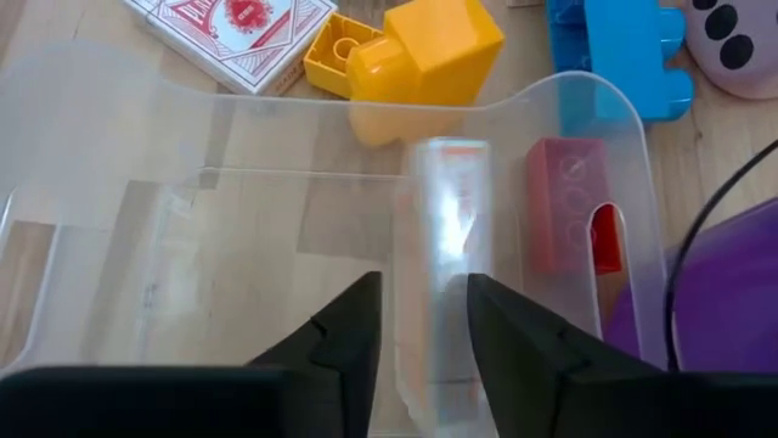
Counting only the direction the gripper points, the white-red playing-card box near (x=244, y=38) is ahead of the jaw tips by 0.118 metres.
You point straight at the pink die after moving 0.169 metres right and 0.079 metres up.
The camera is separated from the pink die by 0.205 metres.
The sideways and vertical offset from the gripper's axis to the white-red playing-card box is 0.082 metres left and 0.072 metres up.
